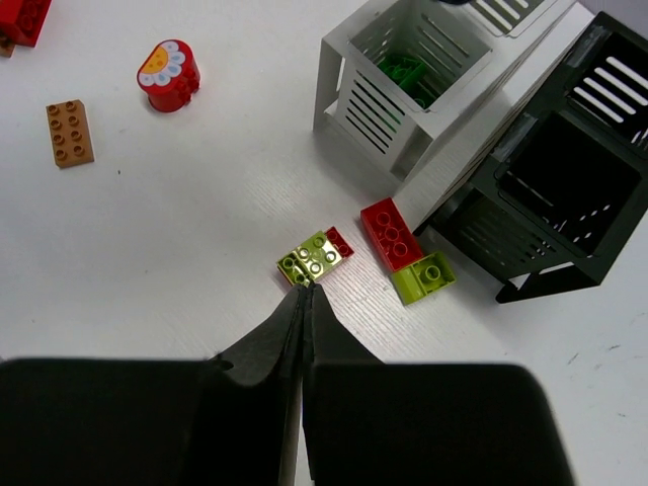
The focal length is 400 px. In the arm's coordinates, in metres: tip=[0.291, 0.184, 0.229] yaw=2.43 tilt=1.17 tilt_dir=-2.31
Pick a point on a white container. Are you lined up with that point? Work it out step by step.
White container: at (471, 46)
Where the gripper would land if it went straight down: (298, 332)
Offset right in the picture ≈ 0.122 m
Offset up in the picture ≈ 0.204 m
Picture right, in the arm's axes = (cos(yaw), sin(yaw)) = (cos(2.43), sin(2.43)) = (-0.757, 0.653)
Picture up, in the arm's axes = (-sin(yaw), cos(yaw)) = (-0.653, -0.757)
Move = offset right × picture right + offset up × picture up = 0.122 × (-0.757, 0.653) + 0.204 × (-0.653, -0.757) = (-0.226, -0.075) m
Goal = tip + move = (0.291, 0.184) + (-0.226, -0.075) = (0.065, 0.109) m
Length of the move = √((-0.226)² + (-0.075)²) = 0.238 m
Lined up (within 0.02 m)? 0.238 ≥ 0.02, so no
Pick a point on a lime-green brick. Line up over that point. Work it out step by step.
Lime-green brick: at (430, 273)
Where the gripper would land if it went straight down: (298, 332)
Offset right in the picture ≈ 0.120 m
Offset up in the picture ≈ 0.055 m
Picture right, in the arm's axes = (cos(yaw), sin(yaw)) = (cos(2.43), sin(2.43)) = (-0.757, 0.653)
Picture up, in the arm's axes = (-sin(yaw), cos(yaw)) = (-0.653, -0.757)
Move = offset right × picture right + offset up × picture up = 0.120 × (-0.757, 0.653) + 0.055 × (-0.653, -0.757) = (-0.127, 0.037) m
Goal = tip + move = (0.291, 0.184) + (-0.127, 0.037) = (0.164, 0.221) m
Length of the move = √((-0.127)² + 0.037²) = 0.132 m
Lined up already (within 0.02 m)? 0.132 ≥ 0.02, so no
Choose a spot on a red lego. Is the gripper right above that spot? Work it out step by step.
Red lego: at (397, 247)
Where the gripper would land if it went straight down: (298, 332)
Offset right in the picture ≈ 0.089 m
Offset up in the picture ≈ 0.078 m
Picture right, in the arm's axes = (cos(yaw), sin(yaw)) = (cos(2.43), sin(2.43)) = (-0.757, 0.653)
Picture up, in the arm's axes = (-sin(yaw), cos(yaw)) = (-0.653, -0.757)
Move = offset right × picture right + offset up × picture up = 0.089 × (-0.757, 0.653) + 0.078 × (-0.653, -0.757) = (-0.118, -0.001) m
Goal = tip + move = (0.291, 0.184) + (-0.118, -0.001) = (0.173, 0.183) m
Length of the move = √((-0.118)² + (-0.001)²) = 0.118 m
Lined up (within 0.02 m)? 0.118 ≥ 0.02, so no
